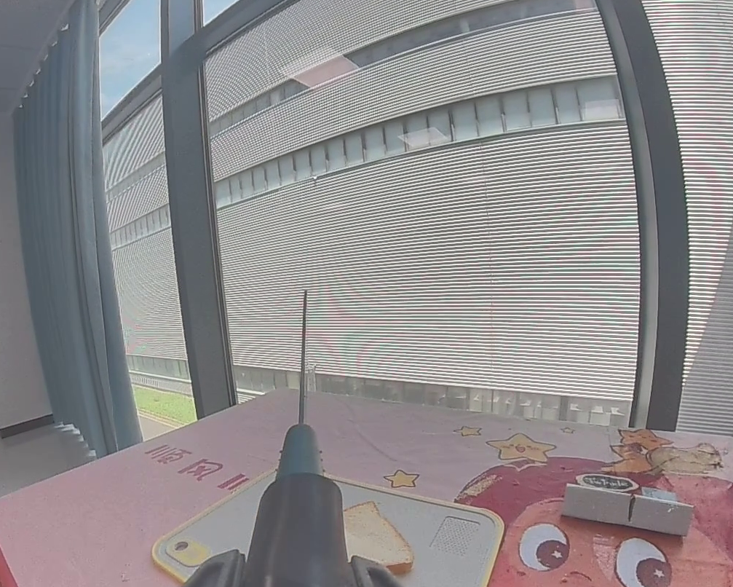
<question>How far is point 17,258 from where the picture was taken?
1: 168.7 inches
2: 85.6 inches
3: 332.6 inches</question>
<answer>2: 85.6 inches</answer>
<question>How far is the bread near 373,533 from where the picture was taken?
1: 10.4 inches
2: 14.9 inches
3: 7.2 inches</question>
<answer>1: 10.4 inches</answer>
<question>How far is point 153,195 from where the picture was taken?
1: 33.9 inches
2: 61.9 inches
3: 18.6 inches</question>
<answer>2: 61.9 inches</answer>
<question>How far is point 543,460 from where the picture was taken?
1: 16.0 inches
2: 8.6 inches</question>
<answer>1: 16.0 inches</answer>
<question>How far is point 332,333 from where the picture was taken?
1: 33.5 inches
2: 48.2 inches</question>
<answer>2: 48.2 inches</answer>
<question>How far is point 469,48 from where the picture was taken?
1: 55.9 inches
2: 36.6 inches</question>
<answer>2: 36.6 inches</answer>
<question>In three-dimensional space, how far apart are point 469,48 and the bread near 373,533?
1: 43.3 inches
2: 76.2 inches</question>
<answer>1: 43.3 inches</answer>
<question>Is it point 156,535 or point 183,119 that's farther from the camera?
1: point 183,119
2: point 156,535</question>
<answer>1: point 183,119</answer>
